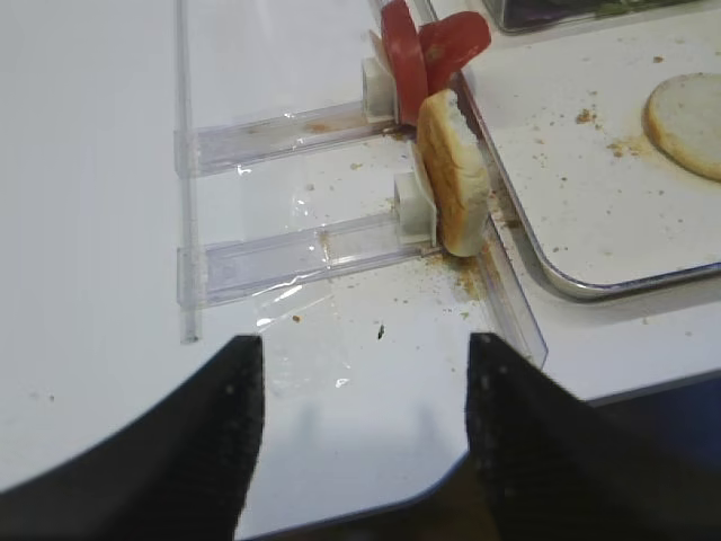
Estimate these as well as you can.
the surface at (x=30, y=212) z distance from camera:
37 centimeters
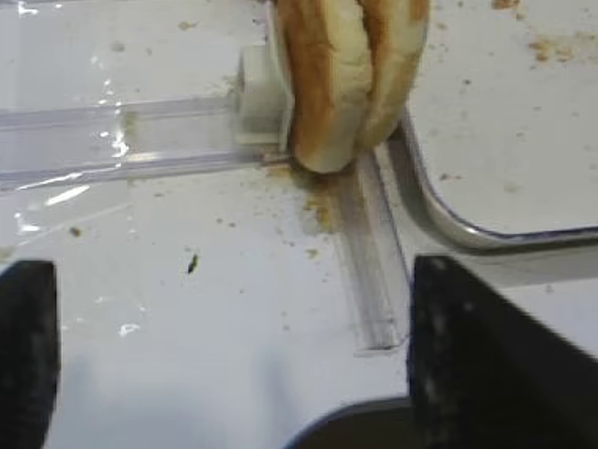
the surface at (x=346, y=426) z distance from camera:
28 centimeters
